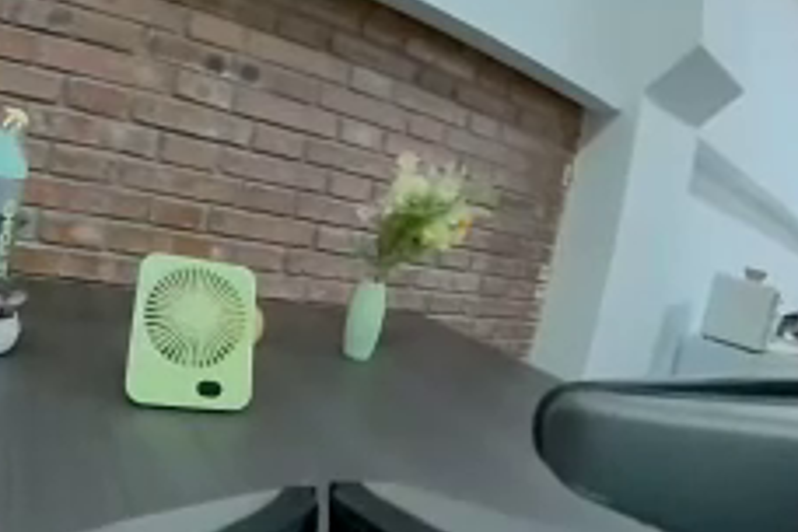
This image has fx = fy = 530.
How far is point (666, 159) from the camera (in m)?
1.48
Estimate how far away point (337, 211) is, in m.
1.15
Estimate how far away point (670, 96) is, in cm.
140.9
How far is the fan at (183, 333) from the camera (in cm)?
57.3
